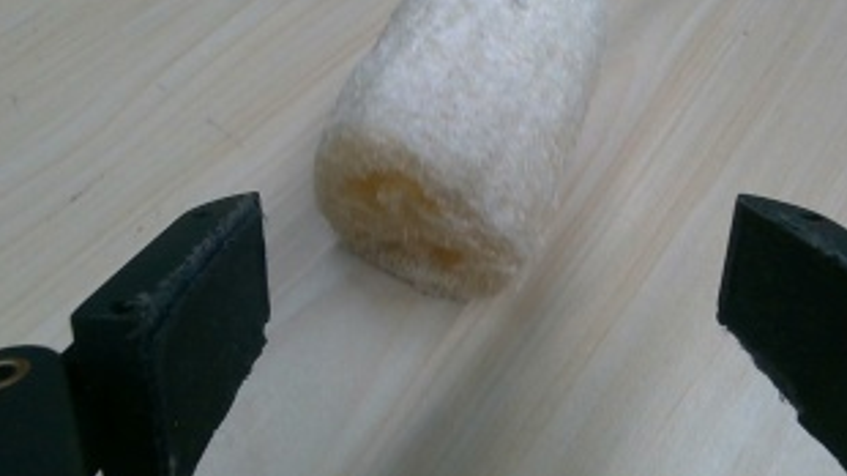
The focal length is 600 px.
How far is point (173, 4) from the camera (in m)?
0.236
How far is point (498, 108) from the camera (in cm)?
13.8
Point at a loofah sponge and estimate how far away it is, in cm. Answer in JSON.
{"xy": [465, 121], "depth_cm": 13.3}
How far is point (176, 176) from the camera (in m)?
0.196
